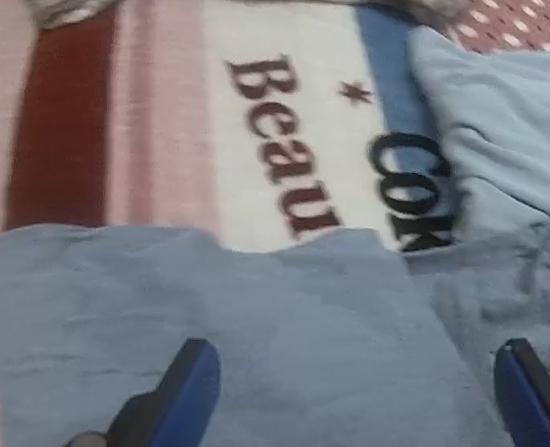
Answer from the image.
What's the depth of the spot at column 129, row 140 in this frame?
0.331 meters
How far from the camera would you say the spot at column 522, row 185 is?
0.320 meters
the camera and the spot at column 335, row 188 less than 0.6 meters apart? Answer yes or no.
yes
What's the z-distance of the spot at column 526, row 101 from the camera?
0.363 meters
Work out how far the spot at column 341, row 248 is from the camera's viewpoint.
0.316 meters
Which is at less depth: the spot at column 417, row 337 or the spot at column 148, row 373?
the spot at column 148, row 373
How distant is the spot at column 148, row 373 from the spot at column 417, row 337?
0.161 meters
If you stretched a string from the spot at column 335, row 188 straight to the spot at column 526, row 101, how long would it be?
0.182 meters
